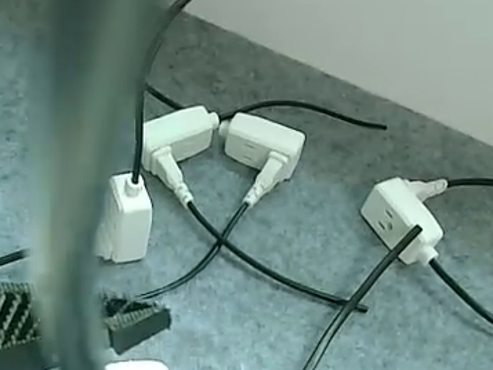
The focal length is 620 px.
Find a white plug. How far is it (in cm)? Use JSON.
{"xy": [394, 207], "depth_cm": 38.9}
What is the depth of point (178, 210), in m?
0.41
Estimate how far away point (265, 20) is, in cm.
49.2
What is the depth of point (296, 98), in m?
0.48
